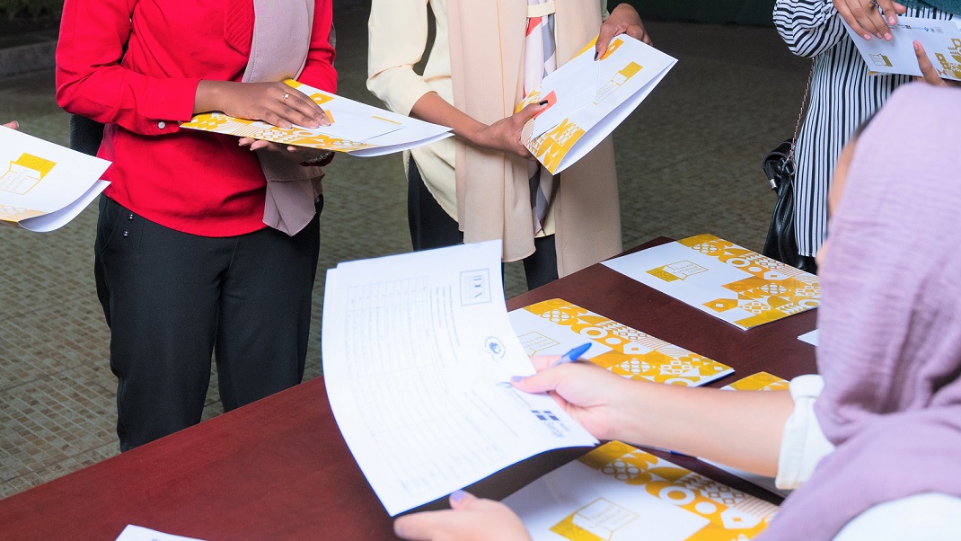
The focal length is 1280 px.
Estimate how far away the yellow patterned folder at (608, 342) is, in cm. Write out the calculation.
Endpoints: (509, 320), (732, 367)
Actual span ≈ 28.5 cm
Apparent span = sqrt((732 - 509)^2 + (367 - 320)^2) = 228 px
Depth = focal length * actual span / apparent span = 1280 * 28.5 / 228 = 160.0 cm
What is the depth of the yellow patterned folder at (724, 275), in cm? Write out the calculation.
Endpoints: (604, 262), (818, 304)
Actual span ≈ 31.4 cm
Apparent span = sqrt((818 - 604)^2 + (304 - 262)^2) = 218 px
Depth = focal length * actual span / apparent span = 1280 * 31.4 / 218 = 184.4 cm
